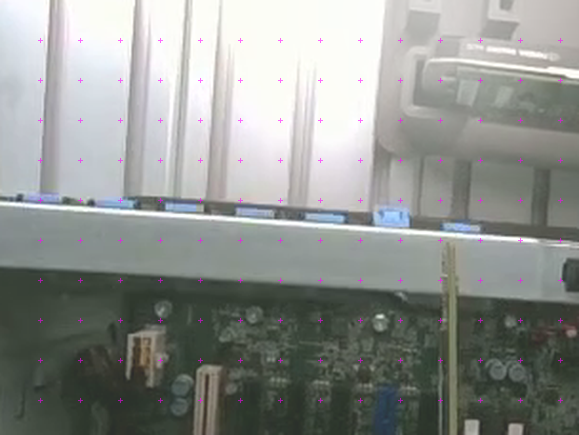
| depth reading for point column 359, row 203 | 36.9 centimetres |
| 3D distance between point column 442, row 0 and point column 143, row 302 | 19.9 centimetres |
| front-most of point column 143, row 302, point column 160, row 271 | Point column 160, row 271 |
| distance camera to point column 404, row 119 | 35.6 centimetres |
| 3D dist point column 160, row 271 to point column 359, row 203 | 17.8 centimetres |
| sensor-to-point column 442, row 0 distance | 36.2 centimetres |
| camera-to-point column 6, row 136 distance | 38.7 centimetres |
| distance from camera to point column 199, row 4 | 38.4 centimetres |
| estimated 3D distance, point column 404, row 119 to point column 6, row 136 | 19.0 centimetres |
